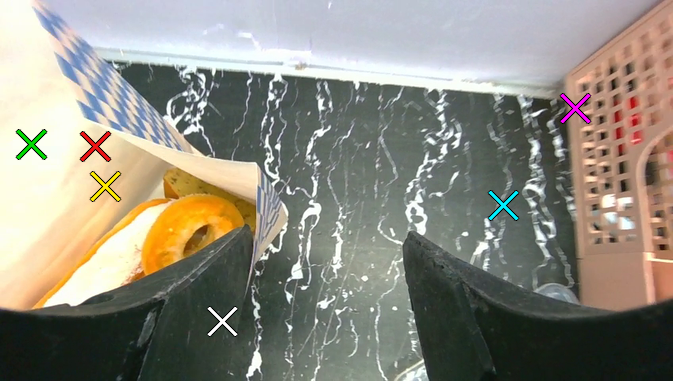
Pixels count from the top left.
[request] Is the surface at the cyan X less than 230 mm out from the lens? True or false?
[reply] False
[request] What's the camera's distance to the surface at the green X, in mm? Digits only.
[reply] 218
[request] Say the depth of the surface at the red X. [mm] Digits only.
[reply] 266
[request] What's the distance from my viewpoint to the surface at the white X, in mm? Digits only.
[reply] 110
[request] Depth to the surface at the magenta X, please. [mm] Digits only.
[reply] 453
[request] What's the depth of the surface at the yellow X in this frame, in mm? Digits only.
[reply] 305
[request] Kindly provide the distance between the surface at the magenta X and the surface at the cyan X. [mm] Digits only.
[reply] 170
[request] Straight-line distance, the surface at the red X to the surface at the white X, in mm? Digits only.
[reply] 229
